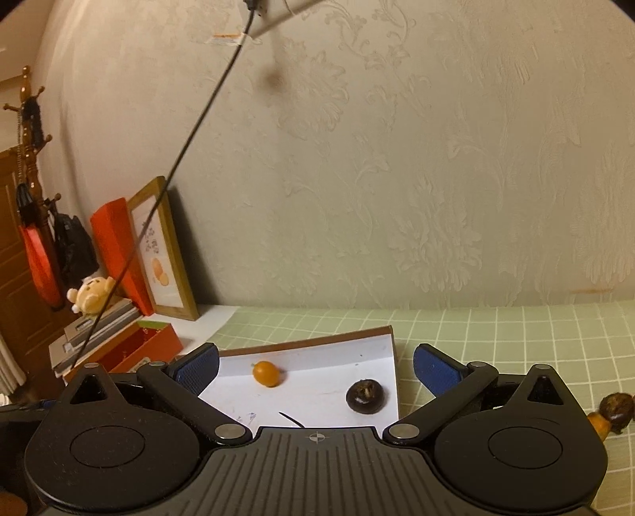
Is it the surface at (141,248) or the surface at (288,395) that's closer to the camera?
(A) the surface at (141,248) (B) the surface at (288,395)
Answer:
(B) the surface at (288,395)
Judge whether the surface at (382,337) lies more than 100 mm away from the camera.
(A) No (B) Yes
Answer:
(B) Yes
How distant is the surface at (288,395) from the surface at (453,399)?
(A) 291 mm (B) 205 mm
Answer:
(A) 291 mm
So how much further back is the surface at (139,205) than the surface at (243,174), then?
(A) 88 mm (B) 276 mm (C) 489 mm (D) 156 mm
Answer:
(D) 156 mm
depth of the surface at (443,409)
(A) 65 mm (B) 141 mm
Answer:
(A) 65 mm
